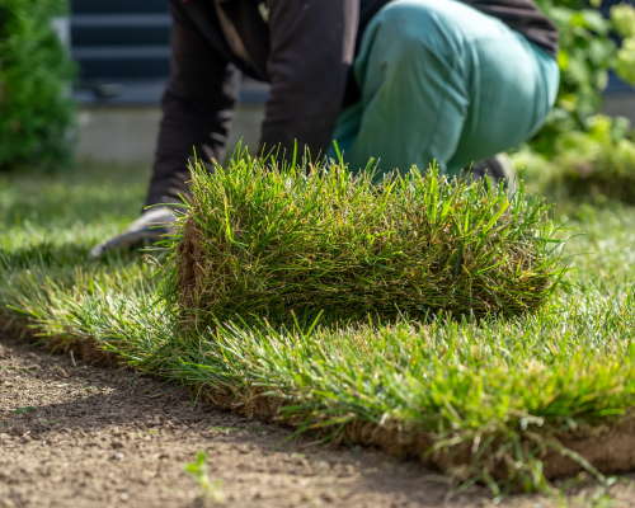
the small weed sprout measured length: 4.5 centimeters.
the small weed sprout range from camera: 93.7 centimeters.
